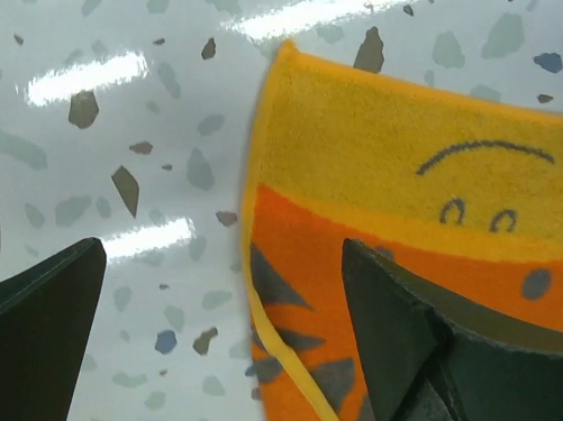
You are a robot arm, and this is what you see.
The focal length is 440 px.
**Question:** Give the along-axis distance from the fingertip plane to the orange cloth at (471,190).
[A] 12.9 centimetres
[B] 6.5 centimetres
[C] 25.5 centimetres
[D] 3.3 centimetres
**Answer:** [B]

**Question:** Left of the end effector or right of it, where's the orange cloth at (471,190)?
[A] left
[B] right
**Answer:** [B]

